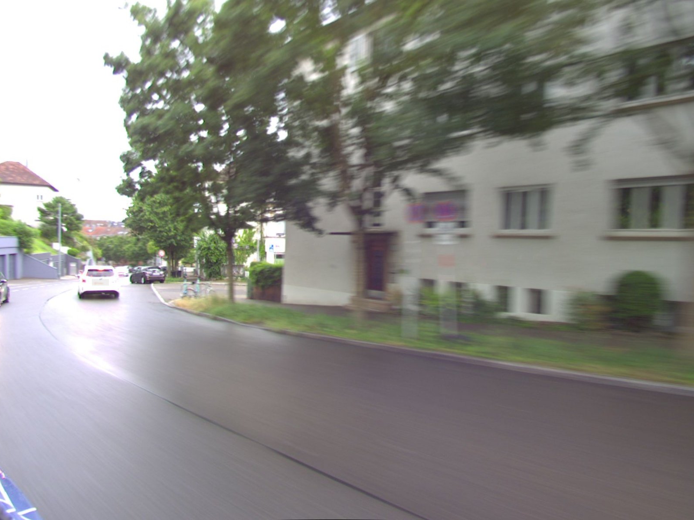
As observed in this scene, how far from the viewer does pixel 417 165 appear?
356 inches

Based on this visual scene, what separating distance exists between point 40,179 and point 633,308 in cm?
8365

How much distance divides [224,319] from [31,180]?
244ft

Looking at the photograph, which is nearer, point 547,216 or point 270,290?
point 547,216

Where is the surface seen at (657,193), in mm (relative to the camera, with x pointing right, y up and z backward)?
(10069, 2092, -14333)

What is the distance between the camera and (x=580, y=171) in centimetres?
1091

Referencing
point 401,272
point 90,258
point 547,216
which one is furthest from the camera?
point 90,258

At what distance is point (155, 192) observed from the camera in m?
16.5

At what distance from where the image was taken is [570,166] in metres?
11.1

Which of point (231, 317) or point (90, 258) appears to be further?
point (90, 258)

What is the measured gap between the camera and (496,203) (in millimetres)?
12387

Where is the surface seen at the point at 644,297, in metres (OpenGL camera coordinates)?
(6.14, -0.76, -9.13)

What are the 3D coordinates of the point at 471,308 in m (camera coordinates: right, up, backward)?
(3.45, -1.32, -12.19)

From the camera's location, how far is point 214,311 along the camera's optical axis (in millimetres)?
13807

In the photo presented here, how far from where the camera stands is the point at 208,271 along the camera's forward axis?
39259 millimetres

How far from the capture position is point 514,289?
12.1 m

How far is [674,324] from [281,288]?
1392cm

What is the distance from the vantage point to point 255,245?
41925 millimetres

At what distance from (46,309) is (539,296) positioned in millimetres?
16747

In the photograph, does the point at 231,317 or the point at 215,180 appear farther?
the point at 215,180

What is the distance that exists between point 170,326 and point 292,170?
17.1 feet

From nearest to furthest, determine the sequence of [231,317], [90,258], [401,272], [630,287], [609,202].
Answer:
[630,287] < [609,202] < [231,317] < [401,272] < [90,258]

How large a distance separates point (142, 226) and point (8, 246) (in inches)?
675
